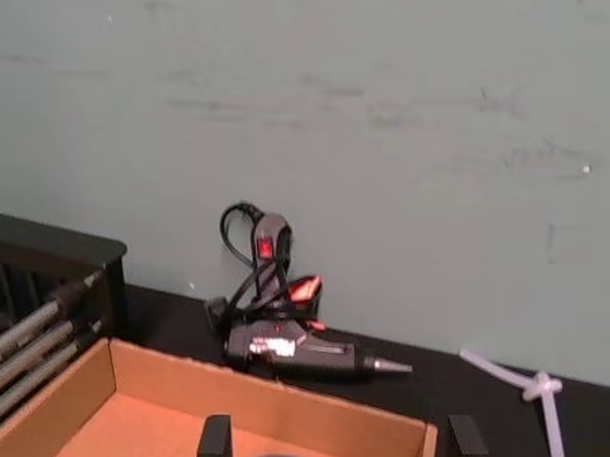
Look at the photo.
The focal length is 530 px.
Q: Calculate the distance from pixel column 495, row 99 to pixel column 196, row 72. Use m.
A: 0.191 m
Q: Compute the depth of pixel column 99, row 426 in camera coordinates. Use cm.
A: 30.5 cm
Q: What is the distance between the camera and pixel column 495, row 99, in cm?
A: 30.8 cm
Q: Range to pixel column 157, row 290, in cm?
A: 45.2 cm
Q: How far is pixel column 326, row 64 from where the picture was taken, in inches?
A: 13.1 in
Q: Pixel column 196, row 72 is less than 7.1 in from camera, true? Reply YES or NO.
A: NO
